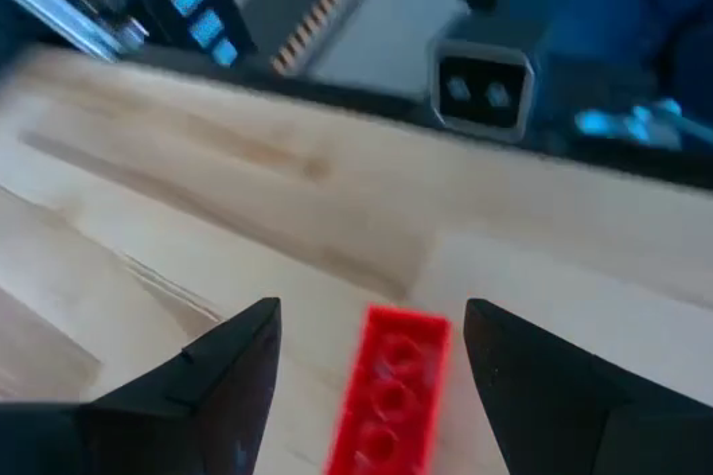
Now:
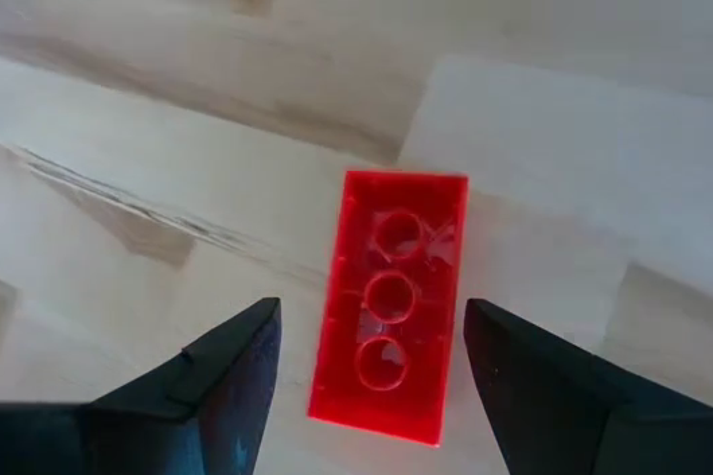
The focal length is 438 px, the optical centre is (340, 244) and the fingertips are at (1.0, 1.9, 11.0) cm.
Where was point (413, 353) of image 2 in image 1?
[404, 442]
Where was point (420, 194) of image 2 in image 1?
[418, 328]
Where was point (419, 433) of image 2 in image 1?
out of view
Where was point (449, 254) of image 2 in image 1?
[435, 373]
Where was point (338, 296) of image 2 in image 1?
[353, 395]
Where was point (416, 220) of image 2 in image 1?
[415, 346]
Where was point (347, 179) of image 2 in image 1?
[368, 310]
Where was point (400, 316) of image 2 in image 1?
[398, 416]
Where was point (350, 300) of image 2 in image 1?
[362, 399]
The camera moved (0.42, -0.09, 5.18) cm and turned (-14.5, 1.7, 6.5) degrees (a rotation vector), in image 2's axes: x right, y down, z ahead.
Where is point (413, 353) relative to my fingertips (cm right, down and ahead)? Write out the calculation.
Same point in image 1: (404, 442)
Lens distortion: small
With the camera's turn undone = (404, 442) rotated by (14.5, -1.7, -6.5) degrees = (401, 313)
Parallax in y = 313 - 353 = -40 px
Pixels from centre = 313 - 244 = 69 px
Depth = (focal length * move down - pixels from centre * move ahead) / parallax = (438 * (-0.09) - 69 * 5.18) / (-40) = (-39.42 - 357.42) / (-40) = -396.84 / (-40) = 9.9 cm
Right of the camera = (x - centre x) * depth / focal length = (413 - 340) * 9.9 / 438 = 1.7 cm
Down from the camera = (y - centre y) * depth / focal length = (353 - 244) * 9.9 / 438 = 2.5 cm
From the fingertips = (right, down, depth) - fingertips = (1.7, 2.5, 9.9) - (1.0, 1.9, 11.0) = (0.7, 0.6, -1.1) cm
If I closed now, would that point be between the fingertips? yes
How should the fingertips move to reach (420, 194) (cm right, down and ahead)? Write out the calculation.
Same point in image 1: (418, 328)
Lens distortion: small
With the camera's turn undone = (418, 328) rotated by (14.5, -1.7, -6.5) degrees = (406, 208)
Parallax in x = 406 - 420 = -14 px
Pixels from centre = 406 - 340 = 66 px
Depth = (focal length * move right - pixels from centre * move ahead) / parallax = (438 * 0.42 - 66 * 5.18) / (-14) = (183.96 - 341.88) / (-14) = -157.92 / (-14) = 11.3 cm
Right of the camera = (x - centre x) * depth / focal length = (420 - 340) * 11.3 / 438 = 2.1 cm
Down from the camera = (y - centre y) * depth / focal length = (194 - 244) * 11.3 / 438 = -1.3 cm
From the fingertips = (right, down, depth) - fingertips = (2.1, -1.3, 11.3) - (1.0, 1.9, 11.0) = (1.1, -3.2, 0.3) cm
If I closed now, would that point be between the fingertips? no
